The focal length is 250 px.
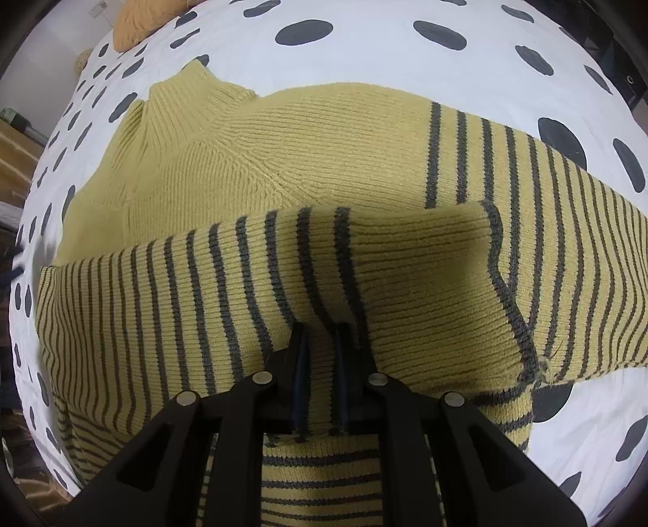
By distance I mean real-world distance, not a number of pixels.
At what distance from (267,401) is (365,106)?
162 millimetres

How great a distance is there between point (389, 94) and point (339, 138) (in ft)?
0.171

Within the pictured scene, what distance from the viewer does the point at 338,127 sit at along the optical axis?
0.132m

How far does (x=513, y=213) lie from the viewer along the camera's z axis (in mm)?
105

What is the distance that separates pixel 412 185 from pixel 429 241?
0.039 metres

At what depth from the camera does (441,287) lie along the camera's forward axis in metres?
0.100

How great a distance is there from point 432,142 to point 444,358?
0.377 feet

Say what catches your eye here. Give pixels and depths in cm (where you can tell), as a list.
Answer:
- polka-dot bed sheet (364, 48)
- yellow knit sweater (324, 161): 12.9 cm

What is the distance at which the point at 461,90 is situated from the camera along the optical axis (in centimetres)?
13.2

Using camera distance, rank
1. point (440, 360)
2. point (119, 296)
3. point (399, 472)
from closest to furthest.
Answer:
point (399, 472), point (440, 360), point (119, 296)

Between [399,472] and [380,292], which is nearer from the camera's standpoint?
[399,472]

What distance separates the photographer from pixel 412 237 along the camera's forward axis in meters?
0.097

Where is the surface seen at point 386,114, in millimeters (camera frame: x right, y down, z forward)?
(39, -94, 129)

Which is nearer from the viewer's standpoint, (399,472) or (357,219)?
(399,472)

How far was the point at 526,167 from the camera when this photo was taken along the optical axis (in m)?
0.106

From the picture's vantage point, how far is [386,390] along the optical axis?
71mm

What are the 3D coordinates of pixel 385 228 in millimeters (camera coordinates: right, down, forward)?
(25, -17, 98)

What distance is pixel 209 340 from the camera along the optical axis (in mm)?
118
